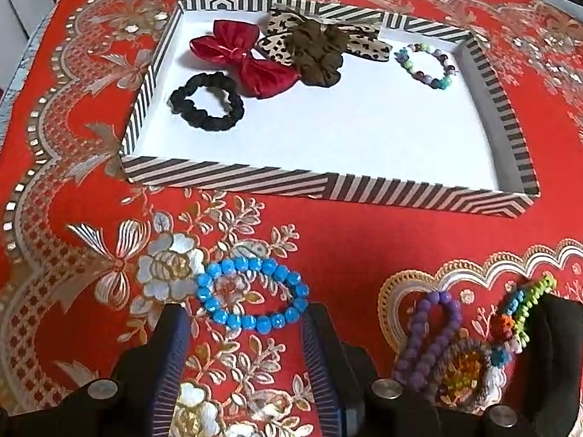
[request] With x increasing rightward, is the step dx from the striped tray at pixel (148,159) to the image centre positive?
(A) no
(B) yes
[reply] (B)
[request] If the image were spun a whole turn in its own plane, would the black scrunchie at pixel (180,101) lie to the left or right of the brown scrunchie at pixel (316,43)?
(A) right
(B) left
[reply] (B)
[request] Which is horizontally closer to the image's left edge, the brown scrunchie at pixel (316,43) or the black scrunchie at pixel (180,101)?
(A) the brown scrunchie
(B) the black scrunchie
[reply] (B)
